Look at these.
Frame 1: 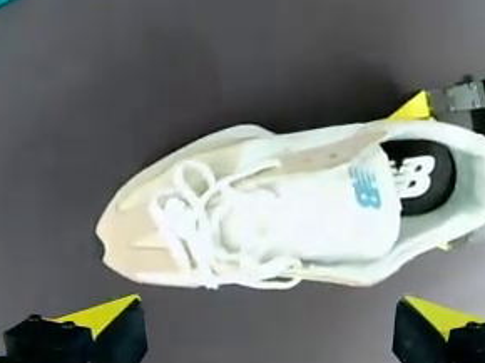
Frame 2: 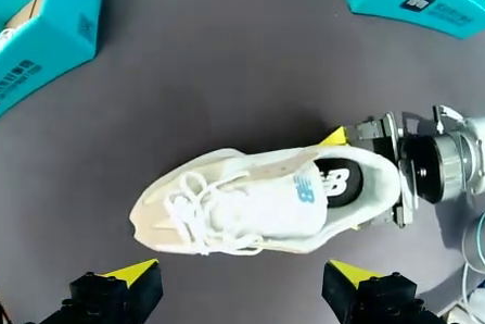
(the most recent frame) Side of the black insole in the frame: right.
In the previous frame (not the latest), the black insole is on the right.
